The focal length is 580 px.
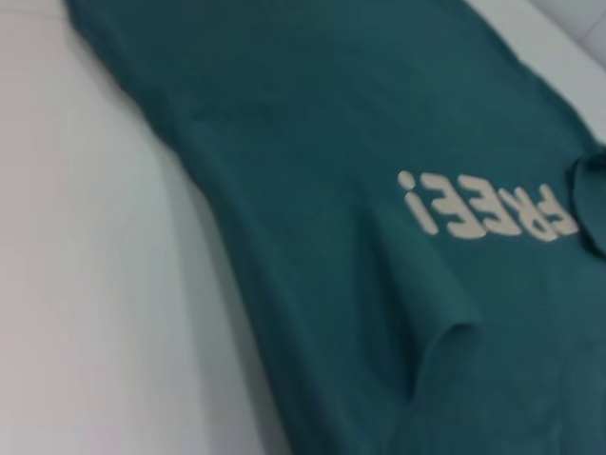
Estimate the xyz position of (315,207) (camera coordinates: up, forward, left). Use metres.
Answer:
(0.011, 0.316, -0.007)

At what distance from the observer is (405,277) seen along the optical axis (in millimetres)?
282

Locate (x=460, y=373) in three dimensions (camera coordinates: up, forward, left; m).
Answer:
(-0.069, 0.277, -0.075)

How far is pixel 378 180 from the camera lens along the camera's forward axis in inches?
14.39

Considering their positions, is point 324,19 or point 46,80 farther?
point 324,19

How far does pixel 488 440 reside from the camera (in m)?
0.258

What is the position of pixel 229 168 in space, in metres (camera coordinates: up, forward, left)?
(0.030, 0.300, 0.038)

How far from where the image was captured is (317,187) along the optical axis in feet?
1.084

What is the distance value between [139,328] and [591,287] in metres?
0.313

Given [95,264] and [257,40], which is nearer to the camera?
[95,264]

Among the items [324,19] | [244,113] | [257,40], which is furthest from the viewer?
[324,19]

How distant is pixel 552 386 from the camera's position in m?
0.307

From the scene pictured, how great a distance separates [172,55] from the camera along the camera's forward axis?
356 millimetres

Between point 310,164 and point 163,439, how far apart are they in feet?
0.633

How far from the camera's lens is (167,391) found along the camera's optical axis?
204mm

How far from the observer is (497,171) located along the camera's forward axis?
45.6 centimetres

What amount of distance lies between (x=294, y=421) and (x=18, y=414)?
0.095 m

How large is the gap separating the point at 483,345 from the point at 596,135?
44.5cm

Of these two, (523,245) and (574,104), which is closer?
(523,245)

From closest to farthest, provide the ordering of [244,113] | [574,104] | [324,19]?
[244,113] < [324,19] < [574,104]

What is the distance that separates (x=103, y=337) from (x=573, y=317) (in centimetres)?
28.4

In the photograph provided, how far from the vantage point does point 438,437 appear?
24.7cm

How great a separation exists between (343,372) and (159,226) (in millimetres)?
102
